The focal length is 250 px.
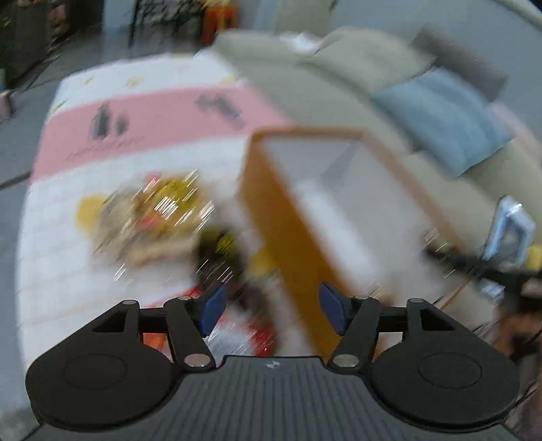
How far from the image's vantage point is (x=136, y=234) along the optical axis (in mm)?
254

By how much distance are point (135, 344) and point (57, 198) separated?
0.395 metres

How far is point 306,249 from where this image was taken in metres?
0.231

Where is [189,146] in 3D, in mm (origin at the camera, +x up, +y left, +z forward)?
(154, 157, 443)

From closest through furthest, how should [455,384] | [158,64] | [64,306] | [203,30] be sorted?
[455,384] → [64,306] → [158,64] → [203,30]

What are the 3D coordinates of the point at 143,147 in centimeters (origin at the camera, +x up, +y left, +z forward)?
(15.0, 24.2, 41.4)

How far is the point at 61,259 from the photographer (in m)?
0.246

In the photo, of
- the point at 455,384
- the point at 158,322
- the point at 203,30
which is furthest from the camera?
the point at 203,30

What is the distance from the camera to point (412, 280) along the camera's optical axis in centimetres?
34.4

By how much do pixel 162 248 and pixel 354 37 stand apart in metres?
1.243

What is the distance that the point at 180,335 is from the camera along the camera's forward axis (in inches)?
2.85

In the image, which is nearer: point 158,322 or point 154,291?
point 158,322

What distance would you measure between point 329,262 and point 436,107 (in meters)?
0.815

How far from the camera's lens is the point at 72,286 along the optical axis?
0.763 ft

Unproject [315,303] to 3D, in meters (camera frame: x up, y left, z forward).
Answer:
(-0.072, -0.041, 0.233)

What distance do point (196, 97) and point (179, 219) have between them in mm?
463

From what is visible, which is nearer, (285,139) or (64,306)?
(64,306)

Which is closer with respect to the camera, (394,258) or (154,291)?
(154,291)

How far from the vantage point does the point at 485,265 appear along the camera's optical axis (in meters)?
0.228

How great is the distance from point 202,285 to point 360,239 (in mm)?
265

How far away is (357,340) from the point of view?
0.070 m

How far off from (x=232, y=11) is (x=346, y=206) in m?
2.783

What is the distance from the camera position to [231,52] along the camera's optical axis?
90.4 cm
